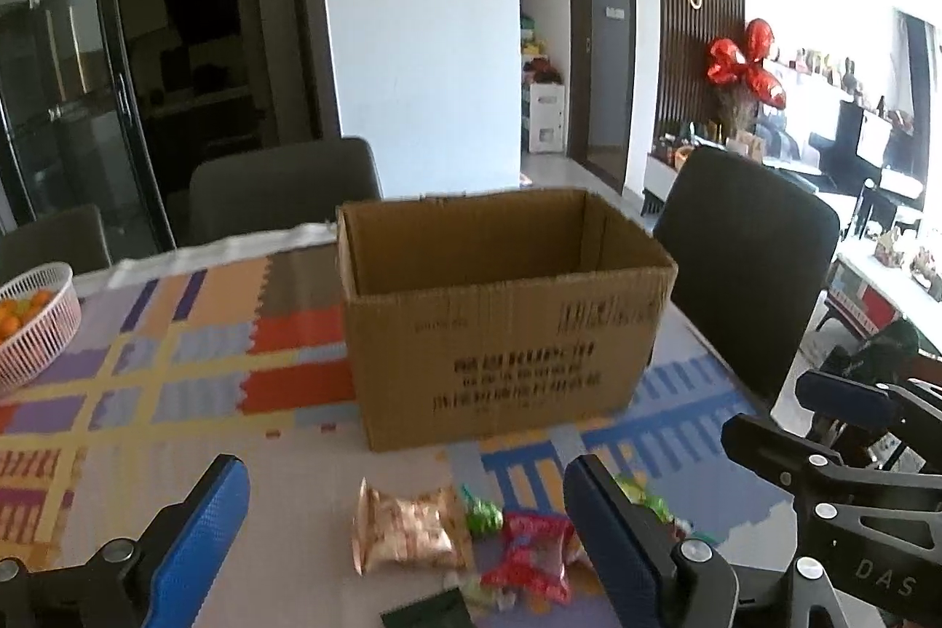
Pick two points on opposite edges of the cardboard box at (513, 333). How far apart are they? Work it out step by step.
Actual size ≈ 20.2 cm
Opposite edges: (499, 193), (524, 429)
Size in the image = √((524 − 499)² + (429 − 193)²) = 237 px
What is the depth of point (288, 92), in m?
1.356
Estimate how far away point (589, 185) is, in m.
2.802
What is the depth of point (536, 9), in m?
3.030
